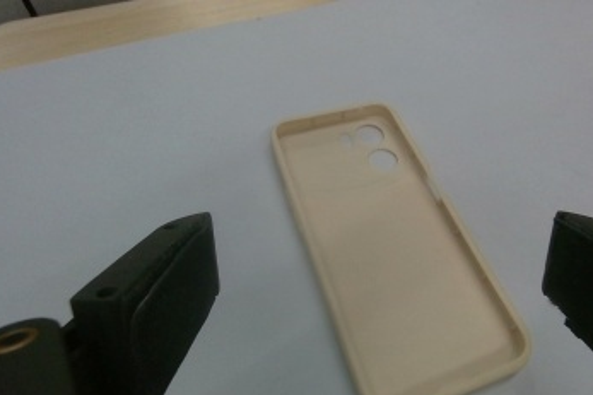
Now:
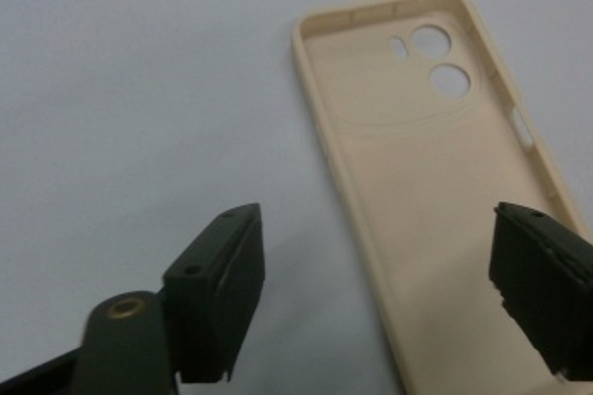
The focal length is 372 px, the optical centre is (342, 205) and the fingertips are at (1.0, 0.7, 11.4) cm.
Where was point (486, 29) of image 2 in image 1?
[404, 125]
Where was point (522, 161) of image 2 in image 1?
[436, 211]
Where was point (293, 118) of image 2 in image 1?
[270, 190]
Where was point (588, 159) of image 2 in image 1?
[484, 208]
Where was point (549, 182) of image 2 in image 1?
[453, 224]
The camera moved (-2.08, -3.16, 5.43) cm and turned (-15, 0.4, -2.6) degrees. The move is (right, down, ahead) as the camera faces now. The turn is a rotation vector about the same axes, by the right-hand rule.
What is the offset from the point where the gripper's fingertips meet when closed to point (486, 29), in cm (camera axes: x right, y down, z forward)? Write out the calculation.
Match in image 1: (404, 125)
Lens distortion: small
Without the rotation = (404, 125) rotated by (15, -0.4, 2.6) degrees = (413, 18)
Disparity in x = 413 - 486 = -73 px
Pixels from centre = 413 - 342 = 71 px
Depth = (focal length * move right - pixels from centre * move ahead) / disparity = (372 * (-2.08) - 71 * 5.43) / (-73) = (-773.76 - 385.53) / (-73) = -1159.29 / (-73) = 15.9 cm
Right of the camera = (x - centre x) * depth / focal length = (486 - 342) * 15.9 / 372 = 6.2 cm
Down from the camera = (y - centre y) * depth / focal length = (29 - 205) * 15.9 / 372 = -7.5 cm
Offset = (right, down, depth) - fingertips = (6.2, -7.5, 15.9) - (1.0, 0.7, 11.4) = (5.2, -8.2, 4.5) cm
Between the fingers? no
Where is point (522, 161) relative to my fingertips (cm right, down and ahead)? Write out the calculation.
Match in image 1: (436, 211)
Lens distortion: small
Without the rotation = (436, 211) rotated by (15, -0.4, 2.6) degrees = (438, 116)
Disparity in x = 438 - 522 = -84 px
Pixels from centre = 438 - 342 = 96 px
Depth = (focal length * move right - pixels from centre * move ahead) / disparity = (372 * (-2.08) - 96 * 5.43) / (-84) = (-773.76 - 521.28) / (-84) = -1295.04 / (-84) = 15.4 cm
Right of the camera = (x - centre x) * depth / focal length = (522 - 342) * 15.4 / 372 = 7.5 cm
Down from the camera = (y - centre y) * depth / focal length = (161 - 205) * 15.4 / 372 = -1.8 cm
Offset = (right, down, depth) - fingertips = (7.5, -1.8, 15.4) - (1.0, 0.7, 11.4) = (6.5, -2.5, 4.0) cm
Between the fingers? no
